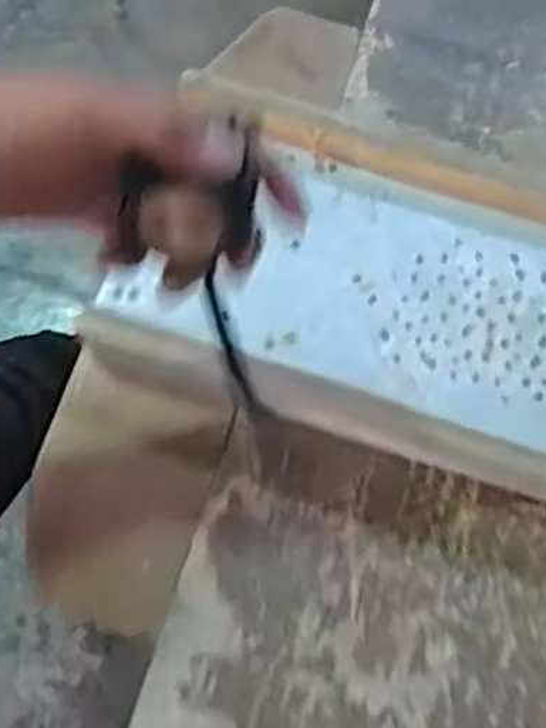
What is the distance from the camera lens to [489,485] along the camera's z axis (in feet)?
1.82

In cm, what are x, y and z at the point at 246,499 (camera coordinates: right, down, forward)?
(-1.5, 7.5, 55.0)

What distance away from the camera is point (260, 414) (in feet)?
1.81

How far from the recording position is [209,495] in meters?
0.55

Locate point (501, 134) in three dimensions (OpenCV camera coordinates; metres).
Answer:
(0.158, -0.160, 0.615)

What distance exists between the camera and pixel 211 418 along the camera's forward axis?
0.55m

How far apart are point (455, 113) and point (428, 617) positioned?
0.32m

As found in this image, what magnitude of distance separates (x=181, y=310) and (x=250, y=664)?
0.661 ft

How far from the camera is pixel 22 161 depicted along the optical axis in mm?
344

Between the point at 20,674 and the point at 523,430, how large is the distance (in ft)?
3.05

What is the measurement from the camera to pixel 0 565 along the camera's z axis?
1282 mm

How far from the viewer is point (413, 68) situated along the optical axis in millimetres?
627

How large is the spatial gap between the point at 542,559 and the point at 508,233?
194mm

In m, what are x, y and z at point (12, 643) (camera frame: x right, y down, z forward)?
(-0.342, 0.355, 1.274)

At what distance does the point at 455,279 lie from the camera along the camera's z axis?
57.0 cm

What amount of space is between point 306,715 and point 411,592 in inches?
3.40

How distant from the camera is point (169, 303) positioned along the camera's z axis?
1.846ft

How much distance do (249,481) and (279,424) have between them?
37mm
